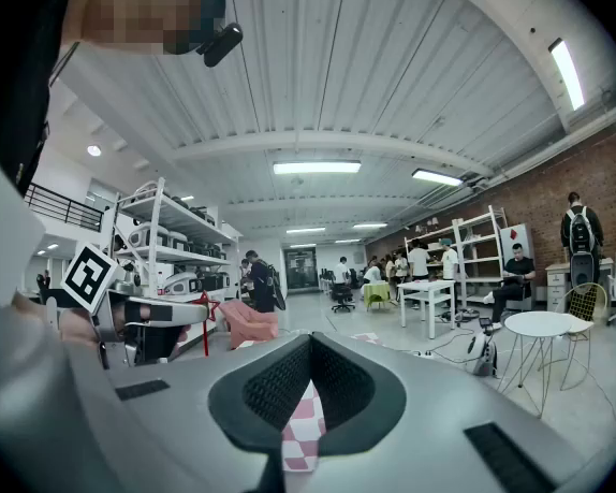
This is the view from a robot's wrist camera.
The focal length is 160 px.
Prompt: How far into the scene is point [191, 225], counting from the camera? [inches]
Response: 69.3

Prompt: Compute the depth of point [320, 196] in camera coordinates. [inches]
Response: 148.5

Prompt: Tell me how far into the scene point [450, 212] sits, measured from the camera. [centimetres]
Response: 348.5

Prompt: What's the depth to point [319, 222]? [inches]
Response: 210.6

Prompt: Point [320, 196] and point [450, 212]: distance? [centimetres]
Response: 353.5

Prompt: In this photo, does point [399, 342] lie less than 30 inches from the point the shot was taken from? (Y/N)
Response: N

